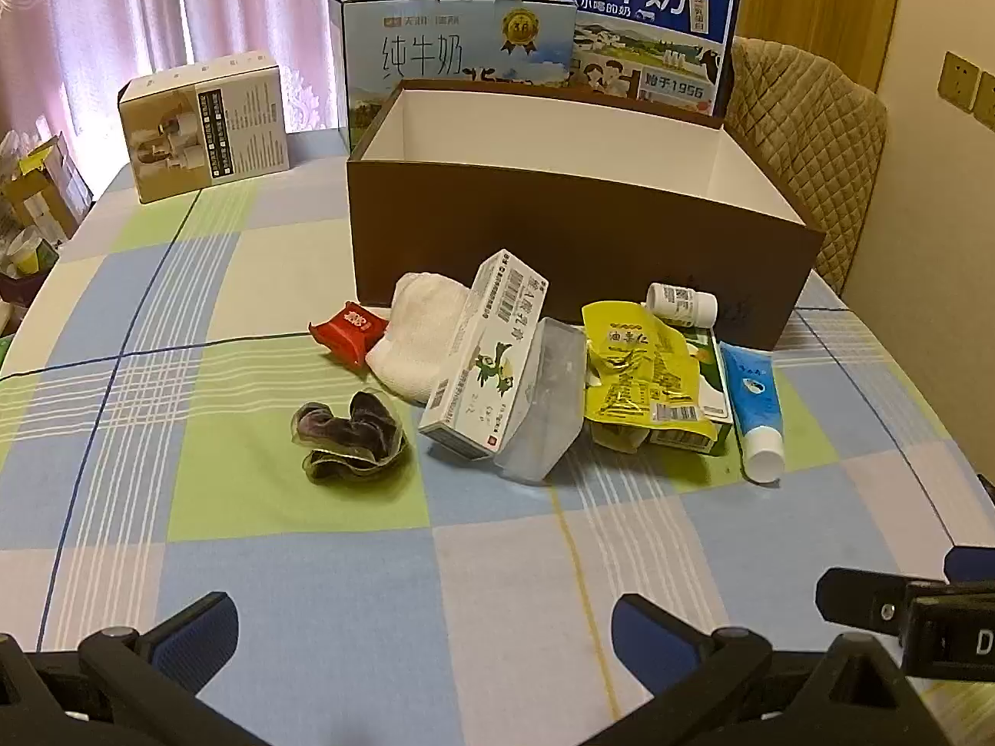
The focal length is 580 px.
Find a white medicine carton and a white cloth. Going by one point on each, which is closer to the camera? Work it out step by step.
White medicine carton: at (469, 409), depth ≈ 30.1 cm
White cloth: at (426, 308), depth ≈ 34.4 cm
Compare the depths: 30.1 < 34.4
Closer to the camera: white medicine carton
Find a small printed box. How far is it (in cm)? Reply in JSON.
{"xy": [442, 34], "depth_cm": 49.6}
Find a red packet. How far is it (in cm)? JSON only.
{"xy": [353, 329], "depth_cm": 37.0}
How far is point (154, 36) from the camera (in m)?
1.052
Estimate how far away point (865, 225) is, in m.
0.784
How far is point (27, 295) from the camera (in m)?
0.920
